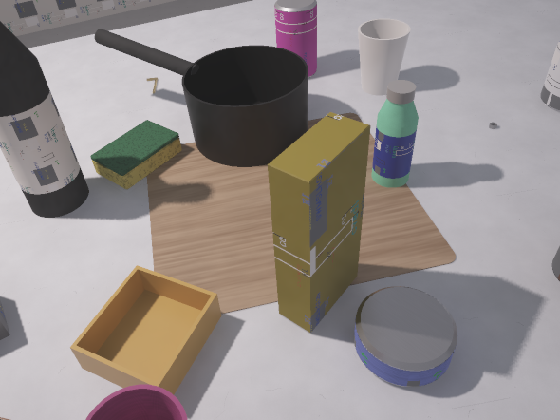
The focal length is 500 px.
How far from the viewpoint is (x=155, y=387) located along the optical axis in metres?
0.323

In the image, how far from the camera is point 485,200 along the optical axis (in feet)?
1.971

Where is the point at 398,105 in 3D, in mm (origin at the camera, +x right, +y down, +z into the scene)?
(129, -115, 552)

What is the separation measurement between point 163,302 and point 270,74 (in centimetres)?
39.5

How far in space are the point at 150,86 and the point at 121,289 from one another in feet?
1.548

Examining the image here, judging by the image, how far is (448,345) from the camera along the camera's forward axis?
425mm

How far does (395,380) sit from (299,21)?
54.6 centimetres

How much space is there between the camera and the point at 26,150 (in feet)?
1.772

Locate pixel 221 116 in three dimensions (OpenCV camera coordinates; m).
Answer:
(-0.073, -0.116, 0.612)

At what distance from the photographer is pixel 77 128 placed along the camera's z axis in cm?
75.9

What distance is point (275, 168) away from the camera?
0.362 metres

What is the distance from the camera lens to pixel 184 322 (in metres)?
0.487

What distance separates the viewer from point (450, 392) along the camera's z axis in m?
0.432

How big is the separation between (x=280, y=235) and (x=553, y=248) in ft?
1.033

